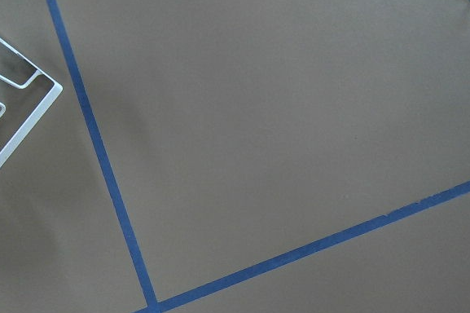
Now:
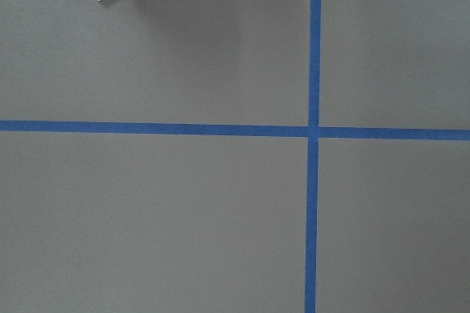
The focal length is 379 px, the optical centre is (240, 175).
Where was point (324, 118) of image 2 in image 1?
[159, 292]
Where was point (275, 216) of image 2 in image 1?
out of view
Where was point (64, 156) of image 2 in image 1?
out of view
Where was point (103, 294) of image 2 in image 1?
out of view
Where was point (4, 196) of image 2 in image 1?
out of view
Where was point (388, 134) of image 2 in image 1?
[223, 283]
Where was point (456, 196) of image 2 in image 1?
out of view
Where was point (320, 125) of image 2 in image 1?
[158, 300]
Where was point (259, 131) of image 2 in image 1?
out of view
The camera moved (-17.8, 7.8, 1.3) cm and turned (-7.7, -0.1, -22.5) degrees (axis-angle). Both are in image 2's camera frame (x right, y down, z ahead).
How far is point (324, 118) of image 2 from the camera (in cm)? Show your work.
Match in image 1: (159, 292)
Lens distortion: small
Without the rotation = (159, 292) rotated by (7.7, 0.1, 22.5) degrees = (134, 201)
Disparity in x = 134 − 324 = -190 px
Pixels from centre = 134 − 240 = -106 px
Depth = (focal length × move right − pixels from centre × move ahead) ÷ disparity = (379 × (-17.8) − (-106) × 1.3) ÷ (-190) = (-6746.2 − (-137.8)) ÷ (-190) = -6608.4 ÷ (-190) = 34.8 cm
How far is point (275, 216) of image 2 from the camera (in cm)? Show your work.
Match in image 1: out of view, so can't triangulate
Estimated depth ≈ 34.8 cm
